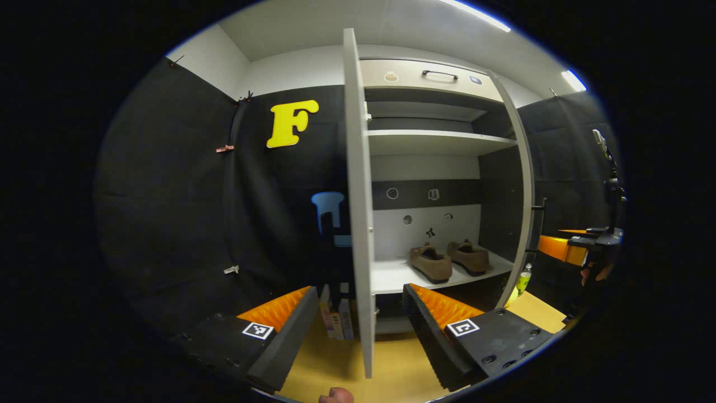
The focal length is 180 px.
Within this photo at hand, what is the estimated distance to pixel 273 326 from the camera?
0.244 feet

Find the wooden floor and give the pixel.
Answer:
(391, 364)

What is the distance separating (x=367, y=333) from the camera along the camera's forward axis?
15.6 centimetres

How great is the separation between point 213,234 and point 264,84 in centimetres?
114.0

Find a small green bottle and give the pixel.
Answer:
[524,279]

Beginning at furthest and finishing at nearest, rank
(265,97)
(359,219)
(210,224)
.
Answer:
(265,97), (210,224), (359,219)

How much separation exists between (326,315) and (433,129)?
3.068 ft

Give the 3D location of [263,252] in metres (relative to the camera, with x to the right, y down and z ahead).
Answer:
(-0.511, 0.304, 0.841)

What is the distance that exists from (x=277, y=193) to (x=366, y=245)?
0.835m

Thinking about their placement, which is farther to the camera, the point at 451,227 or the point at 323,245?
the point at 323,245

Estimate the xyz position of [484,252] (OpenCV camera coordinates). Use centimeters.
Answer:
(35.2, 15.4, 38.9)

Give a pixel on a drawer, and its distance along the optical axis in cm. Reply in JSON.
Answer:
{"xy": [430, 75], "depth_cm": 38.5}

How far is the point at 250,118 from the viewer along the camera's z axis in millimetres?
810

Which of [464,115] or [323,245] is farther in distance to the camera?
[323,245]

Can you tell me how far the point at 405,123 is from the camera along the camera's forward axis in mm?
626

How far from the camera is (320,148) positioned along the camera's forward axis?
88.8 centimetres

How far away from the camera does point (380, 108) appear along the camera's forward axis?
0.553 meters

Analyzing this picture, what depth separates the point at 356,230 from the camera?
151 millimetres

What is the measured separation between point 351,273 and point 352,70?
1.015 metres

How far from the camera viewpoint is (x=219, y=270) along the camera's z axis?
0.623 m
